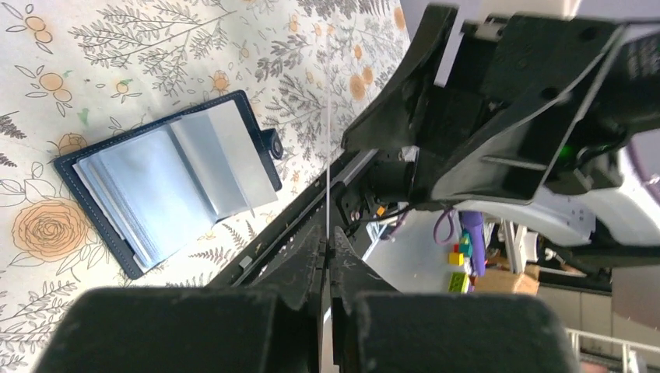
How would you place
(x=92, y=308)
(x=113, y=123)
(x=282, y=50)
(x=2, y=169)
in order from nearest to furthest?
(x=92, y=308), (x=2, y=169), (x=113, y=123), (x=282, y=50)

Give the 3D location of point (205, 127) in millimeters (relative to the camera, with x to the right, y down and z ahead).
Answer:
(-105, -52, 278)

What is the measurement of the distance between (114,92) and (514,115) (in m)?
0.273

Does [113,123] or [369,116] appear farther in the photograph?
[113,123]

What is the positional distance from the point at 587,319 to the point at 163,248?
4.519m

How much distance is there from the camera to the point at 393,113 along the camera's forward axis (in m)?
0.223

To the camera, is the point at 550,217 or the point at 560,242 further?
the point at 560,242

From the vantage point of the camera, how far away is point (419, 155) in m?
0.447

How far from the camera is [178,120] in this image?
0.911 feet

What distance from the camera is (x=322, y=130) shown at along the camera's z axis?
1.452ft

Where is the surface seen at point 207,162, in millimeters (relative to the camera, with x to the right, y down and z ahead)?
(-108, -25, 291)

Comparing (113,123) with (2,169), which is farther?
(113,123)

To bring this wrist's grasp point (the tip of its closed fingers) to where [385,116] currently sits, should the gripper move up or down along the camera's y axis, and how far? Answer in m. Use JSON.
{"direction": "up", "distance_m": 0.067}

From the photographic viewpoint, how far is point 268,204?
14.49 inches

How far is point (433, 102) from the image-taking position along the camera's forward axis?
0.243 metres

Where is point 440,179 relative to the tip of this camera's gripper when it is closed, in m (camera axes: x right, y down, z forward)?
(0.055, -0.024, 0.013)

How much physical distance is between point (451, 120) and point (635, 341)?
448.7cm

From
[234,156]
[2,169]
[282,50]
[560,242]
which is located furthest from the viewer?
[560,242]

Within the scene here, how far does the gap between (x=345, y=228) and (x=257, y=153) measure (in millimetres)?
201

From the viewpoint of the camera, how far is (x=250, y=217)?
0.348 meters

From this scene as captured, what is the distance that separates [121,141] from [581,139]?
1.181 feet

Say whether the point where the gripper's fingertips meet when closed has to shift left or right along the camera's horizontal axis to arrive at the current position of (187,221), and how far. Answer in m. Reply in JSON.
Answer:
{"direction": "left", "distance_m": 0.119}

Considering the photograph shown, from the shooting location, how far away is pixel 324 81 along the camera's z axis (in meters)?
0.448

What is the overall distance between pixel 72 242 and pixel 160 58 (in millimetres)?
158

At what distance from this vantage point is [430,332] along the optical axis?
0.031m

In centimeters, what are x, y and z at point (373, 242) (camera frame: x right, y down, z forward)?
(6.6, 8.2, 53.1)

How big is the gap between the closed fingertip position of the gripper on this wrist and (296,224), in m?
0.260
